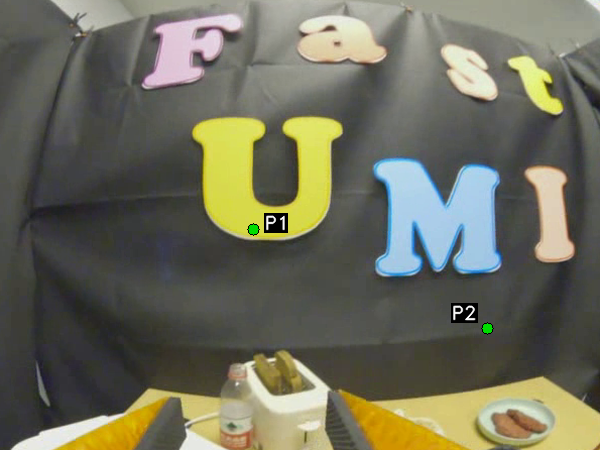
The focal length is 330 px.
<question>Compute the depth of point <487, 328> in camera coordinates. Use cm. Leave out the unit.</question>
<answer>61.4</answer>
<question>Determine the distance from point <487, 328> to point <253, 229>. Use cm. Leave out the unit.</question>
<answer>58.1</answer>
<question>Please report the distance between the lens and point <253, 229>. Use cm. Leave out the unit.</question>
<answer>61.2</answer>
